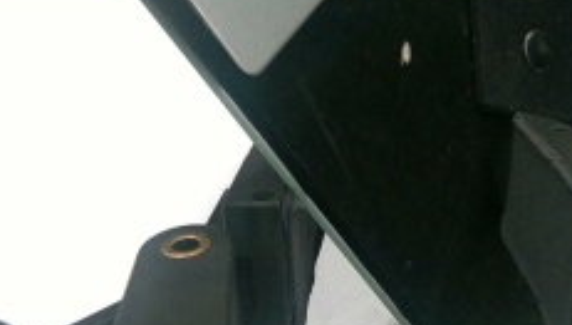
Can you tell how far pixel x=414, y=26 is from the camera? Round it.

0.10 meters.

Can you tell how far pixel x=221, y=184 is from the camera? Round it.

0.20 meters.

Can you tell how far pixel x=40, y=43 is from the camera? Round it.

0.28 meters.

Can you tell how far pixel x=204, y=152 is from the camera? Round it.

0.22 meters.

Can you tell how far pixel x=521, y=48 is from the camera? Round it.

0.11 meters.

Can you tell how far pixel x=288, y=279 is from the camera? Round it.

0.08 meters.

